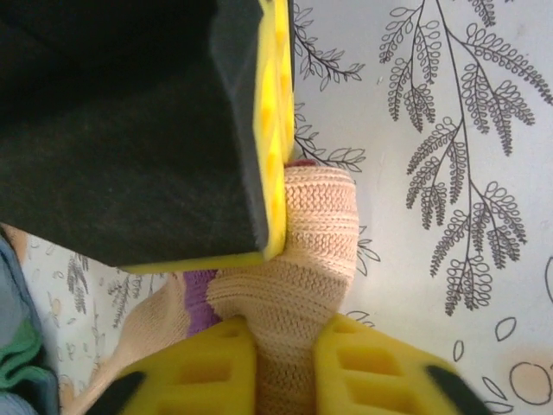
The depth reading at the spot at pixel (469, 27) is 8.8 centimetres.
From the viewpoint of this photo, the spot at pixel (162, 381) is 6.1 centimetres away.
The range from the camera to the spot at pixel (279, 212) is 6.6 centimetres.
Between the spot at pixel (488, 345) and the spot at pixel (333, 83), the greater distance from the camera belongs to the spot at pixel (333, 83).
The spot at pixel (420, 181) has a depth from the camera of 9.1 centimetres.
